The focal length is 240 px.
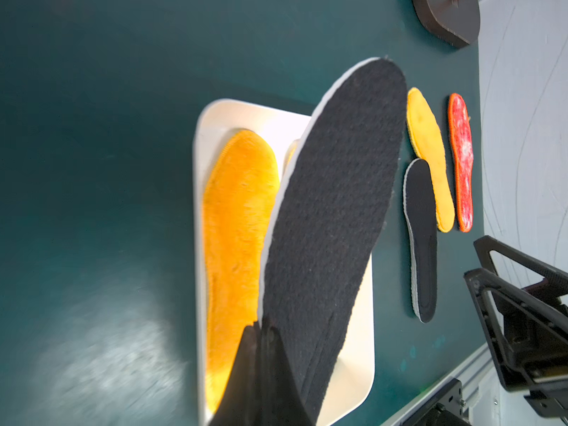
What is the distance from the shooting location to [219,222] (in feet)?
0.649

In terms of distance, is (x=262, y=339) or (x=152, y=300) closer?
(x=262, y=339)

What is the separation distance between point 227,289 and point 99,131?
5.78 inches

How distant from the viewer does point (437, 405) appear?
1.364ft

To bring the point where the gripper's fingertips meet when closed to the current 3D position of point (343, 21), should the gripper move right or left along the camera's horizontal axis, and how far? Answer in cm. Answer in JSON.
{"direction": "right", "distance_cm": 7.9}

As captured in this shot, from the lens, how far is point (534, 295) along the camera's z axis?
0.798 feet

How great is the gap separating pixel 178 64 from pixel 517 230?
0.690m

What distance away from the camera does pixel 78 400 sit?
0.493 ft

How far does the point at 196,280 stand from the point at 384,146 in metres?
0.165

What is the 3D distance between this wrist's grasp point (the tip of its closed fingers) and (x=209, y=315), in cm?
11.8

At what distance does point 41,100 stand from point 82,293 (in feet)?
0.390

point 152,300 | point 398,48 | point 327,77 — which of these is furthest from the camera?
point 398,48

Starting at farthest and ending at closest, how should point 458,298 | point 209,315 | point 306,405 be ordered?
point 458,298 → point 209,315 → point 306,405

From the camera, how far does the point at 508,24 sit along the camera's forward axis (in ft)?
1.702

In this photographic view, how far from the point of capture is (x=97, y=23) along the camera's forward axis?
0.151m

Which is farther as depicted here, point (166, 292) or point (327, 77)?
point (327, 77)

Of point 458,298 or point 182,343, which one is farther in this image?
point 458,298

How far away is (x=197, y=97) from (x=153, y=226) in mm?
105

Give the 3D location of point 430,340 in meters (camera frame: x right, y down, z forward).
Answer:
(0.237, 0.195, 0.417)

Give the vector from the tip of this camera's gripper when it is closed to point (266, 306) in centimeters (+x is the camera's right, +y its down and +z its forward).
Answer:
(0.2, -1.5, -0.5)

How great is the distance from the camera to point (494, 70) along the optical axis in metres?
0.542

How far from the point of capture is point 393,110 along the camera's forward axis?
0.118m

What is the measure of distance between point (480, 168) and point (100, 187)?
2.202ft

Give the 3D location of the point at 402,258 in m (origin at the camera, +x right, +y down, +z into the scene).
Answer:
(0.174, 0.062, 0.372)

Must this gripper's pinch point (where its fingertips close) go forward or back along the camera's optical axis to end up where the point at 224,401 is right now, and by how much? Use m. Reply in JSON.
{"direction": "back", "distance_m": 0.036}

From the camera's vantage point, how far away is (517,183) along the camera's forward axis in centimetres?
53.7

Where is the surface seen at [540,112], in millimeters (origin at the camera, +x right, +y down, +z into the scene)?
(498, -185, 508)
